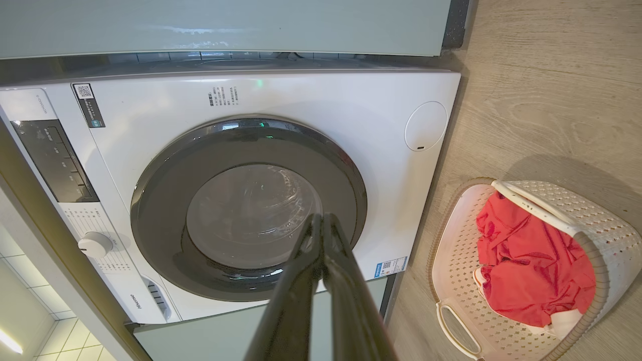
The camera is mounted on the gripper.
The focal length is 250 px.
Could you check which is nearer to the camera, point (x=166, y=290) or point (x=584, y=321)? point (x=584, y=321)
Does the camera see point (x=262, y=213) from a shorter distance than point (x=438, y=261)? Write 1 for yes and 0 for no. 0
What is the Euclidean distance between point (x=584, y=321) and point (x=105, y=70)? approximately 74.3 cm
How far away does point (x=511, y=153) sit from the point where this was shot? approximately 45.9 cm
